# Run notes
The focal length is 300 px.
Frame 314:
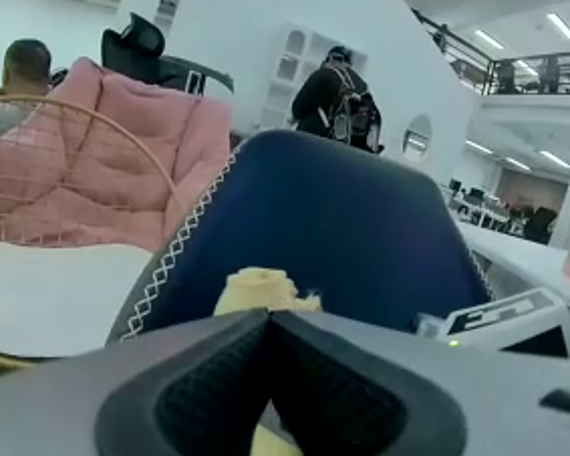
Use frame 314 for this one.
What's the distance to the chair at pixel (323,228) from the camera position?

It's about 27.4 centimeters away.

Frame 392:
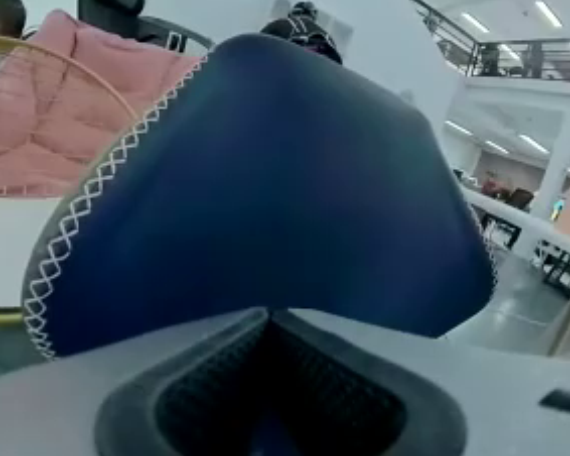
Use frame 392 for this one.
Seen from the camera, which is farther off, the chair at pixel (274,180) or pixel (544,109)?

That's pixel (544,109).

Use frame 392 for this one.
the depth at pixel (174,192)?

Its depth is about 16.6 centimeters.

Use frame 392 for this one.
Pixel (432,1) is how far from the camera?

The camera is 672.3 centimeters from pixel (432,1).

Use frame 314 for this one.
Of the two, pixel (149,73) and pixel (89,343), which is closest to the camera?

Pixel (89,343), it seems.

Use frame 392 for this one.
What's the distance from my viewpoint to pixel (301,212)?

It's roughly 21.4 centimeters from the lens.

